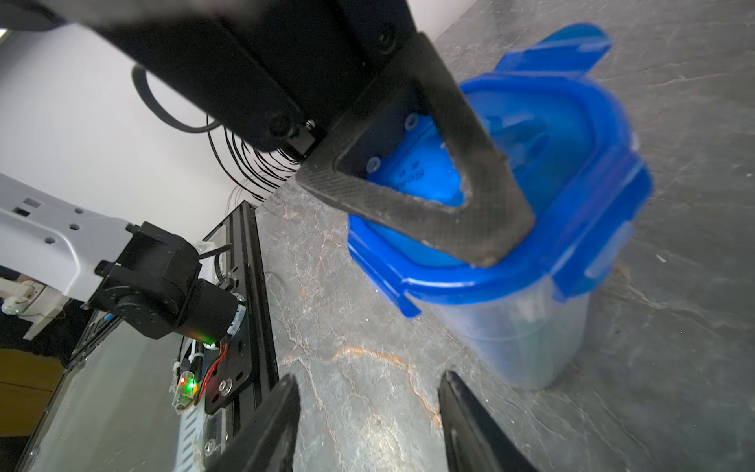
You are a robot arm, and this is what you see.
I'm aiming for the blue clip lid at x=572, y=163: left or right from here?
Right
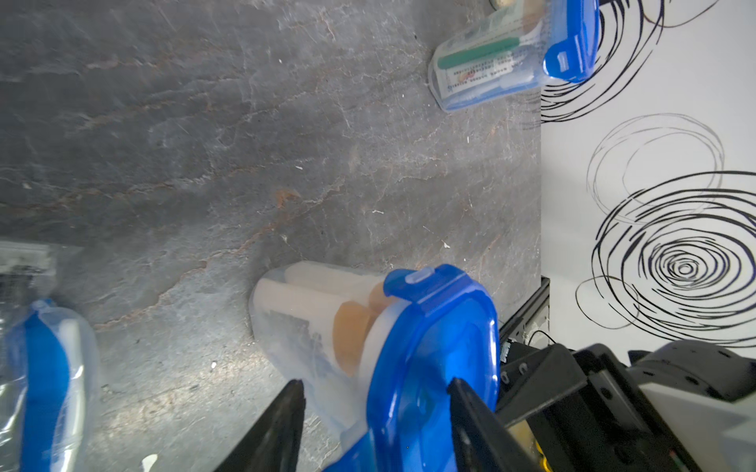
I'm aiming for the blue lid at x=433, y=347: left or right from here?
Right
